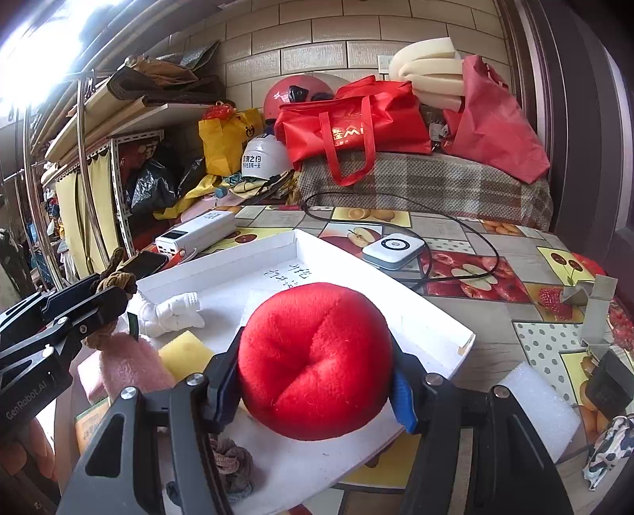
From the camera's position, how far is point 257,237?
16.20 inches

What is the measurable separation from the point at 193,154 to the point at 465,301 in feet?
4.086

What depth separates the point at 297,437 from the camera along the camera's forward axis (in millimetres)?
81

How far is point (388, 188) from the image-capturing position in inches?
22.56

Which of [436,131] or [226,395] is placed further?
[436,131]

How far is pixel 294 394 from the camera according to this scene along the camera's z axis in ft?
0.265

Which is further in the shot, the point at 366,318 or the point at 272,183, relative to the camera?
the point at 272,183

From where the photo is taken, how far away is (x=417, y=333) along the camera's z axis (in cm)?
18.2

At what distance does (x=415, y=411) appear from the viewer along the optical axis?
6.5cm

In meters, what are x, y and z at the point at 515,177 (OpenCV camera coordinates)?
(0.489, -0.222, 0.412)

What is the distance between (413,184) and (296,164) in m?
0.309

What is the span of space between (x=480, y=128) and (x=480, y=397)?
0.616m

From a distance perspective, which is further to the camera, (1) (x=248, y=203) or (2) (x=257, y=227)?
(1) (x=248, y=203)

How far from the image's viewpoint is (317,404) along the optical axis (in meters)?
0.078

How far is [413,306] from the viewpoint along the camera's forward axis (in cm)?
18.3

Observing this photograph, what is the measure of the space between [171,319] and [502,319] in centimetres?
33.1

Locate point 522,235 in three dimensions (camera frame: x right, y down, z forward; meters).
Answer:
(0.419, -0.067, 0.356)
